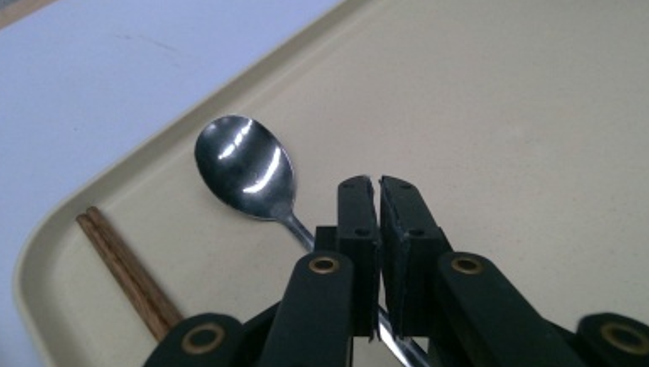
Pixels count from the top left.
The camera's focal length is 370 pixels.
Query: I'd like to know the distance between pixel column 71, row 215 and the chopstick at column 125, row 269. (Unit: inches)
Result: 1.6 in
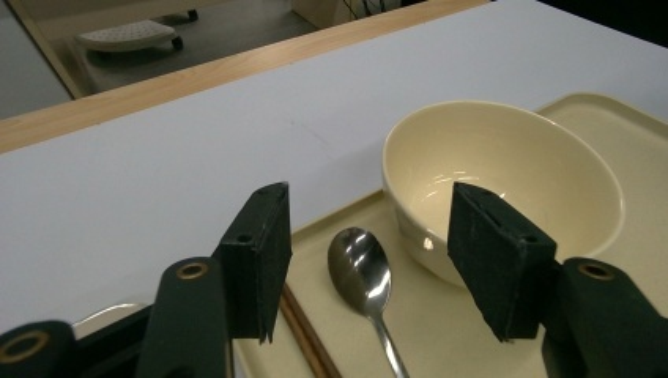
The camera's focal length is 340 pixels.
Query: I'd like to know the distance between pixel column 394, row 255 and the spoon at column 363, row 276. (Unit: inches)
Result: 1.3 in
